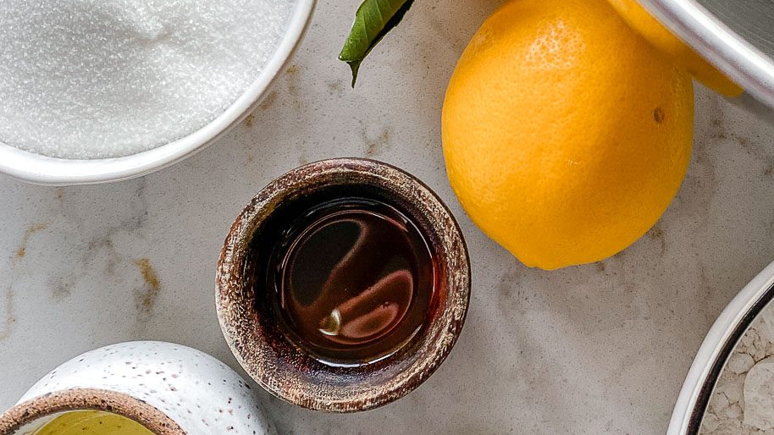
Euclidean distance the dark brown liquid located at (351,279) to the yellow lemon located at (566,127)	10.5cm.
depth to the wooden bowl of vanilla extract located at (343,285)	53.5cm.
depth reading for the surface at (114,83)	50.1cm.
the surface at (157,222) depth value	54.0cm.
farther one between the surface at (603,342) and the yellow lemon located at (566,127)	The surface at (603,342).
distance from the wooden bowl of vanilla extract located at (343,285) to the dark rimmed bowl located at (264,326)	3.3cm.
